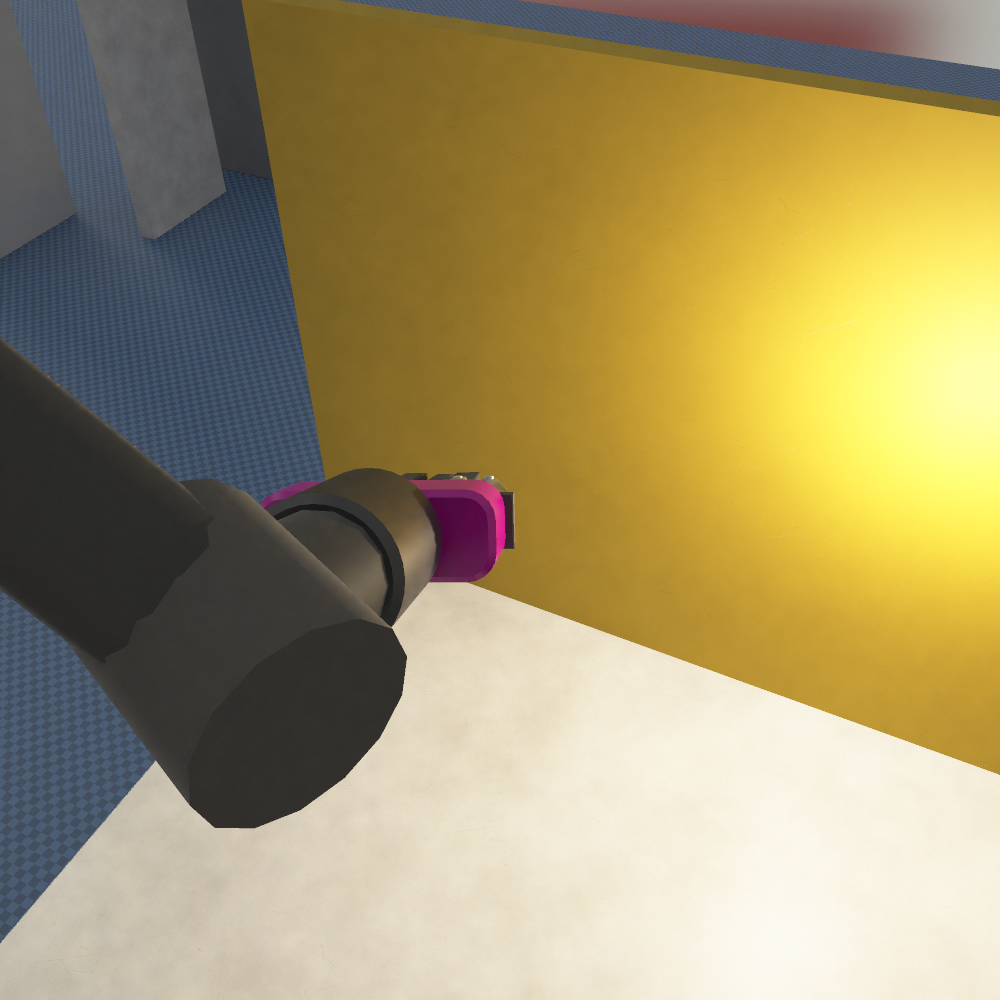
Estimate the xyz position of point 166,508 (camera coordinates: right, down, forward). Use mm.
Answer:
(-75, 2, 232)

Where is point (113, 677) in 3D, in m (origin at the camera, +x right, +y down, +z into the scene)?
(-0.086, 0.040, 0.230)

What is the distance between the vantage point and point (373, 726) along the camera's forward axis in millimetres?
250

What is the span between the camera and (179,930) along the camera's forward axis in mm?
717

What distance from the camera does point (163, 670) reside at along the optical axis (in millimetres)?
217

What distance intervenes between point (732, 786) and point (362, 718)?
0.61 meters

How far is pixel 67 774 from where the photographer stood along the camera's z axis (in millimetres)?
1671

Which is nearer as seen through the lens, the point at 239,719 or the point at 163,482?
the point at 239,719

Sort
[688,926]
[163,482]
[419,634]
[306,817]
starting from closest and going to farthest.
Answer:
1. [163,482]
2. [688,926]
3. [306,817]
4. [419,634]

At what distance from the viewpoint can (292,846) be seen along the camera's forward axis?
762 millimetres

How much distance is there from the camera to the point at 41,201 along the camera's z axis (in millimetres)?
2965

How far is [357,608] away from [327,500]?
0.09 metres

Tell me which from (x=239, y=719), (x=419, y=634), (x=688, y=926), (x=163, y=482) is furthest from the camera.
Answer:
(x=419, y=634)

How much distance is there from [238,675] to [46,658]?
1.82 m

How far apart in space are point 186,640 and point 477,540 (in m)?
0.17

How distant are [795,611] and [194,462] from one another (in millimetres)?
1714

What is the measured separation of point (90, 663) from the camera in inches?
9.45

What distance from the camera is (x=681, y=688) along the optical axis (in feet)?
2.83

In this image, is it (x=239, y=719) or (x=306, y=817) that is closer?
(x=239, y=719)

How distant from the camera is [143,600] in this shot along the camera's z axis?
22.3 centimetres

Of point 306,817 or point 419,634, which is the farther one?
point 419,634

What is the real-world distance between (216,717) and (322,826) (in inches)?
23.85

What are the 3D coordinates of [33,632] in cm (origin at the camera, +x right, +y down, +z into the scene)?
(-86.0, 24.4, 189.3)
